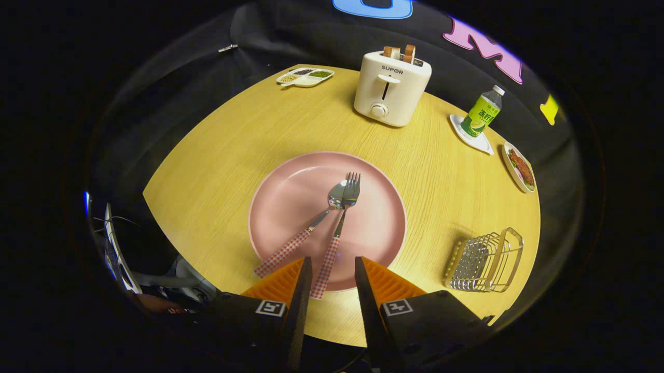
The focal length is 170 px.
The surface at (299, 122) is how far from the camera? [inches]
12.3in, roughly.
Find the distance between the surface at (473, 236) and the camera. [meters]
I'd estimate 0.216m.
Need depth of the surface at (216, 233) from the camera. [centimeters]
The camera is 20.0cm from the surface at (216, 233).
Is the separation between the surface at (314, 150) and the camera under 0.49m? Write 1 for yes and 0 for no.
1
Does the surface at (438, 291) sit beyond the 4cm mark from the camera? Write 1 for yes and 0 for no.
1
